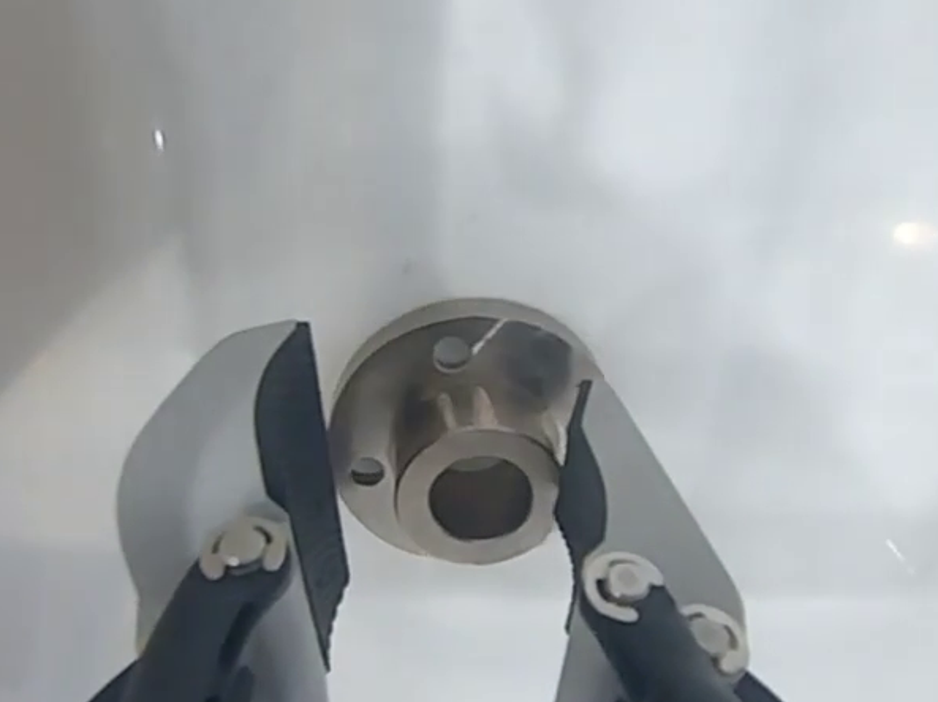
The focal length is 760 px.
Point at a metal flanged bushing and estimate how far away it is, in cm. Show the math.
Position in the image: (454, 408)
Edges: (419, 554), (487, 302)
Size in pixels = sqrt((487 - 419)^2 + (554 - 302)^2) = 261 px
True size: about 4.8 cm
Depth = focal length * true size / size in pixels = 760 * 4.8 / 261 = 14.0 cm
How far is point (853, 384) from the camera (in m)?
0.145
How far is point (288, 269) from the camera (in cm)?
13.1
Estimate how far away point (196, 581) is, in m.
0.093
